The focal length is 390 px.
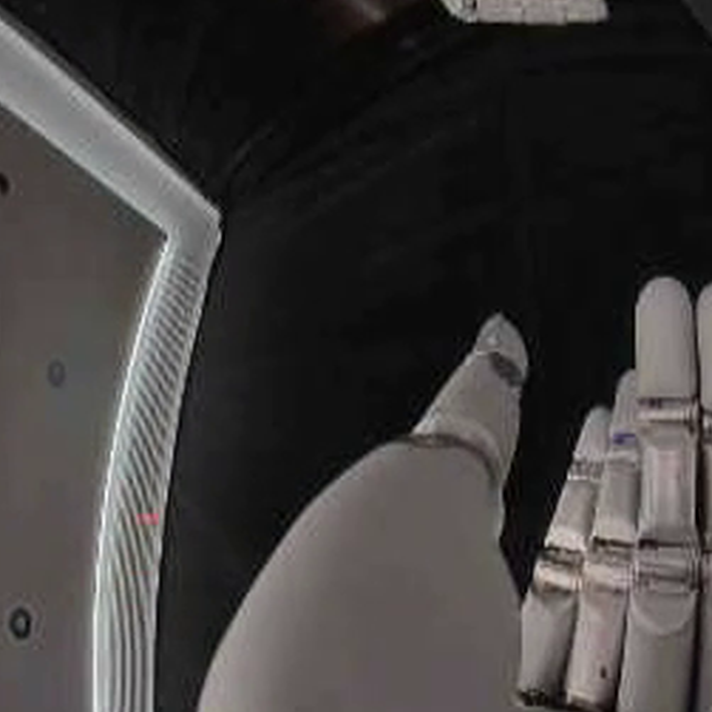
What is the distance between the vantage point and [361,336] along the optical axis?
985 mm

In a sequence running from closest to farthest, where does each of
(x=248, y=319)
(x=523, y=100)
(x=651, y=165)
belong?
1. (x=651, y=165)
2. (x=523, y=100)
3. (x=248, y=319)

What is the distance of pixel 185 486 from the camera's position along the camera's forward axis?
129.4 centimetres

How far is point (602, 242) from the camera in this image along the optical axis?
0.669 meters

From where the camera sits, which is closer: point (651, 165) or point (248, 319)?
point (651, 165)

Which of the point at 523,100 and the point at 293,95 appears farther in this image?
the point at 293,95

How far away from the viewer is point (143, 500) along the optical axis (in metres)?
1.261

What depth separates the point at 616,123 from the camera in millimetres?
768

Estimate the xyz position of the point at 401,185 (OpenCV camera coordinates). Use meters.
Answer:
(0.114, -0.404, 1.144)

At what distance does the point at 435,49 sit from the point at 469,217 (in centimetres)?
76.5

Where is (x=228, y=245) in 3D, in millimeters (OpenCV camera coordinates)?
(-599, -420, 1831)

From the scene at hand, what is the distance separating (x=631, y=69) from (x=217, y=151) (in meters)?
1.640

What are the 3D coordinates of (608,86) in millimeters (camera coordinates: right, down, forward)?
(597, -625, 833)

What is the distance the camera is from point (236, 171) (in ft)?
6.012

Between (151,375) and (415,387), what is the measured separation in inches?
44.64

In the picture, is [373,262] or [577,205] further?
[373,262]

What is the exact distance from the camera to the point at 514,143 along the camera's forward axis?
36.93 inches

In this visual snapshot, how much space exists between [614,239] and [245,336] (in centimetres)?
113.1

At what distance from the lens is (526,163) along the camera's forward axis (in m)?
0.882

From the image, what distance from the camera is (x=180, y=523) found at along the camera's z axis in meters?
1.238

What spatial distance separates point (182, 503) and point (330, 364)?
691 millimetres

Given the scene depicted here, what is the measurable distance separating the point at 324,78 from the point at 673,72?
1.210 metres

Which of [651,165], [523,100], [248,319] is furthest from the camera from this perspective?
[248,319]
